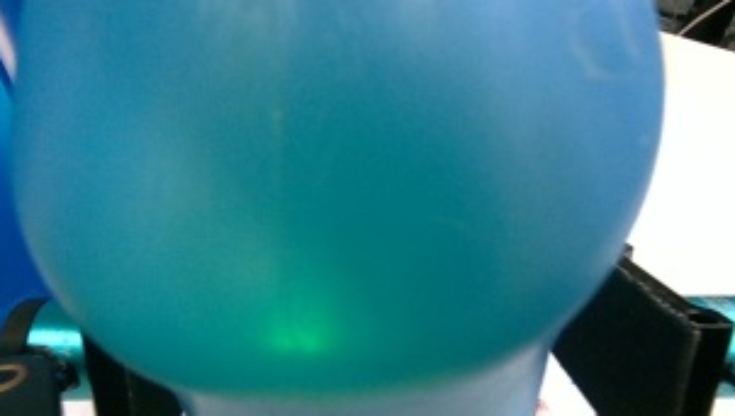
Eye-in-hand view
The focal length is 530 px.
<question>Which one's nearer, the surface at <687, 30> or the surface at <424, 190>?</question>
<answer>surface at <424, 190></answer>
<question>Figure out whether the surface at <1, 3> or the surface at <18, 341> is nearer the camera.</question>
<answer>surface at <18, 341></answer>
<question>The surface at <687, 30> is how far from the surface at <429, 344>? Use cm. Just the number.</question>
<answer>148.0</answer>
<question>please estimate depth for the surface at <429, 344>
Use cm. Just the number.</question>
<answer>5.1</answer>
<question>which one is more distant the surface at <689, 81> or the surface at <383, 183></question>
<answer>surface at <689, 81></answer>
<question>Distance from the surface at <18, 341> to the surface at <424, 190>? Use cm. Just the number.</question>
<answer>5.7</answer>
<question>Taking depth into account, what's the distance between the surface at <1, 3> and the surface at <383, 183>? Use cm. Just the number.</question>
<answer>16.2</answer>
